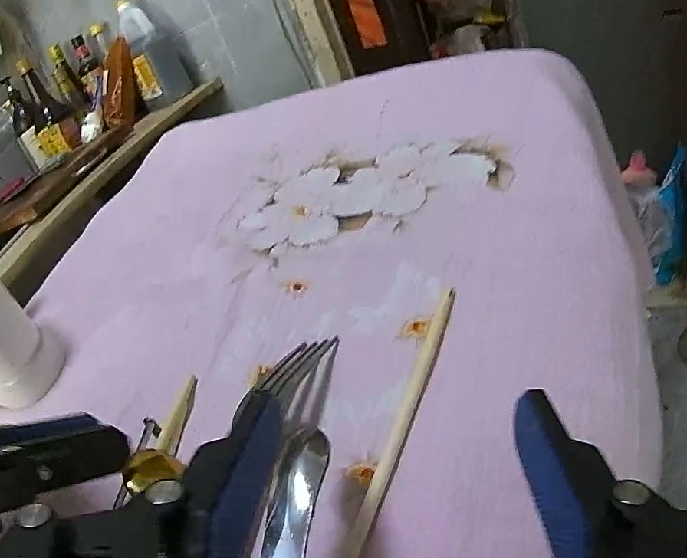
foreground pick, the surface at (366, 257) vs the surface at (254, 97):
surface at (366, 257)
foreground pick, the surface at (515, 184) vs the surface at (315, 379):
surface at (315, 379)
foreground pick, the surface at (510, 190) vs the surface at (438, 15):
surface at (510, 190)
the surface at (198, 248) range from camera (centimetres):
31.8
